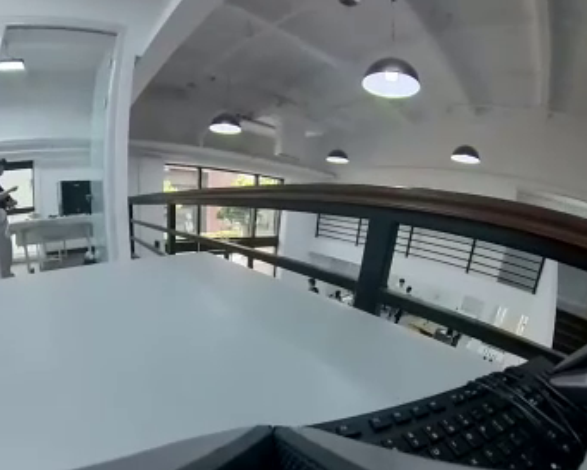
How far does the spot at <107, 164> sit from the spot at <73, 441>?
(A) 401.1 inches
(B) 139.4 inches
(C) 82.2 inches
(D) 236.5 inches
(C) 82.2 inches
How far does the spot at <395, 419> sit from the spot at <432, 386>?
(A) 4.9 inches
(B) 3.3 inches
(A) 4.9 inches
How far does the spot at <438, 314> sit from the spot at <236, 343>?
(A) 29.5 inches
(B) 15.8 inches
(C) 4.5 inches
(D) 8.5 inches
(B) 15.8 inches
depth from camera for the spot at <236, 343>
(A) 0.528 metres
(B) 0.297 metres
(B) 0.297 metres
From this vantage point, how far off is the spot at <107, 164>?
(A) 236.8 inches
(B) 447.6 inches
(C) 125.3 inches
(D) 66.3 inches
(D) 66.3 inches
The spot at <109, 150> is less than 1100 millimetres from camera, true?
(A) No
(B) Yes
(A) No
